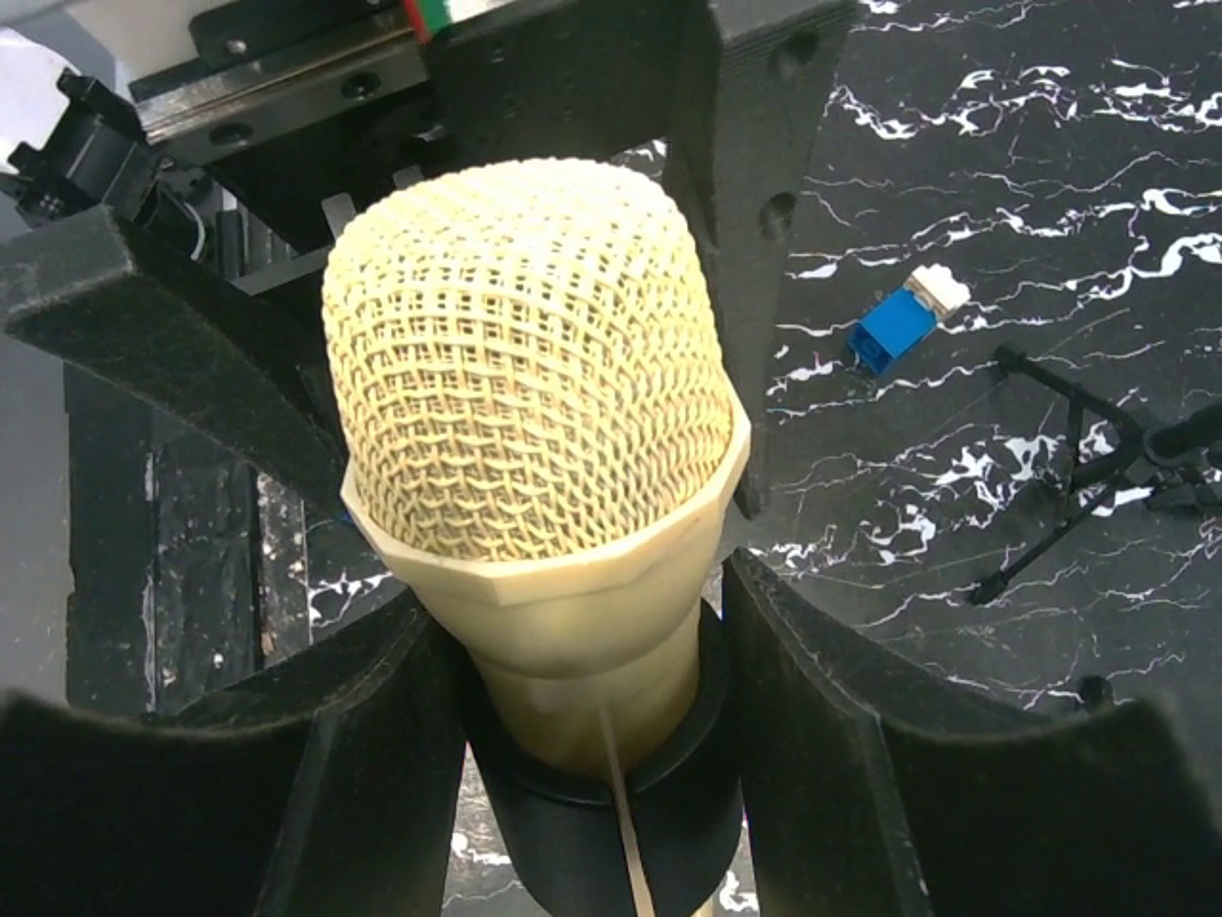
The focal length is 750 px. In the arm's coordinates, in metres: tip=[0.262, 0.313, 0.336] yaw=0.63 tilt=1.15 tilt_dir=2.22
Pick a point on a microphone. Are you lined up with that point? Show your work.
Microphone: pixel (548, 430)
Where the gripper would land, going straight down: (604, 565)
Gap right in the image ≈ -0.003 m
Gap up in the image ≈ 0.003 m
Image right, in the arm's axes = (cos(yaw), sin(yaw)) = (cos(0.63), sin(0.63)) = (0.808, 0.589)
Image up, in the arm's axes = (-sin(yaw), cos(yaw)) = (-0.589, 0.808)
Move = gap right * image right + gap up * image up = -0.003 * (0.808, 0.589) + 0.003 * (-0.589, 0.808) = (-0.004, 0.001) m
Target = tip + move = (0.262, 0.313) + (-0.004, 0.001) = (0.258, 0.314) m
Length of the move = sqrt((-0.004)^2 + 0.001^2) = 0.004 m
Lined up (within 0.02 m)? 0.004 < 0.02, so yes
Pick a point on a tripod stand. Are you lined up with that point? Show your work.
Tripod stand: pixel (1159, 459)
Where the gripper would land, going straight down: (604, 565)
Gap right in the image ≈ 0.269 m
Gap up in the image ≈ 0.085 m
Image right, in the arm's axes = (cos(yaw), sin(yaw)) = (cos(0.63), sin(0.63)) = (0.808, 0.589)
Image up, in the arm's axes = (-sin(yaw), cos(yaw)) = (-0.589, 0.808)
Move = gap right * image right + gap up * image up = 0.269 * (0.808, 0.589) + 0.085 * (-0.589, 0.808) = (0.167, 0.227) m
Target = tip + move = (0.262, 0.313) + (0.167, 0.227) = (0.429, 0.540) m
Length of the move = sqrt(0.167^2 + 0.227^2) = 0.282 m
Lined up (within 0.02 m)? 0.282 >= 0.02, so no
